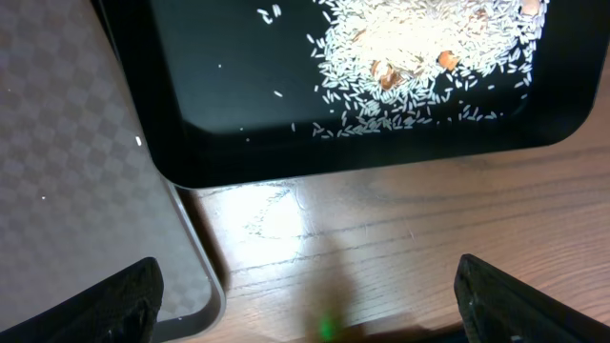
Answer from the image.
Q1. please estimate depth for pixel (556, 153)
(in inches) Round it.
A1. Pixel (556, 153) lies at roughly 10 inches from the camera.

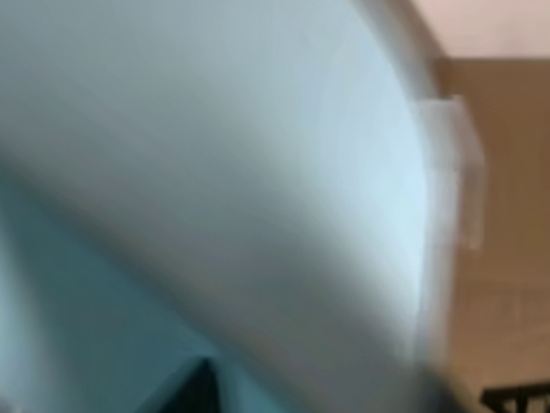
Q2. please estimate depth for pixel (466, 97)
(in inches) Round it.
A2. Pixel (466, 97) lies at roughly 45 inches from the camera.

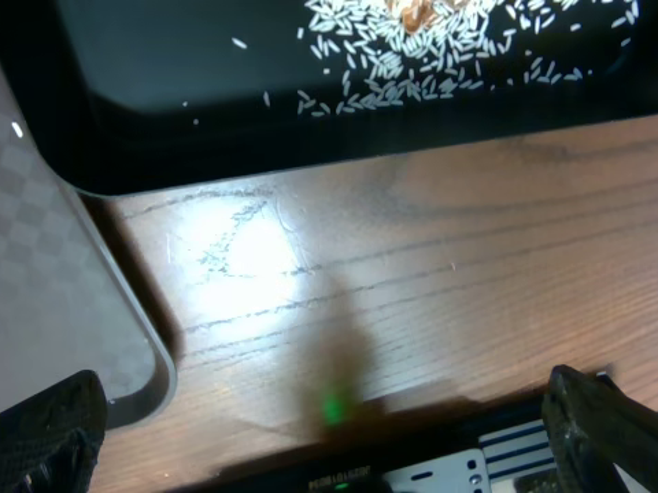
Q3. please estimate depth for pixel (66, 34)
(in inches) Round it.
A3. Pixel (66, 34) lies at roughly 7 inches from the camera.

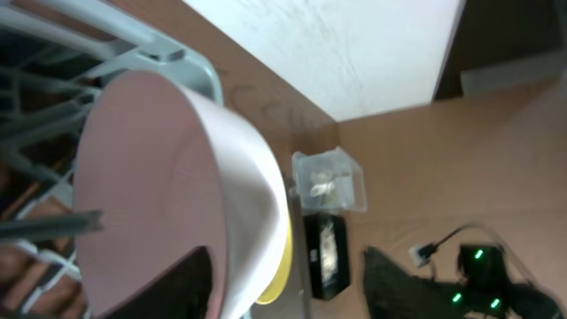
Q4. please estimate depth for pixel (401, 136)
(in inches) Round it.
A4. Pixel (401, 136) lies at roughly 43 inches from the camera.

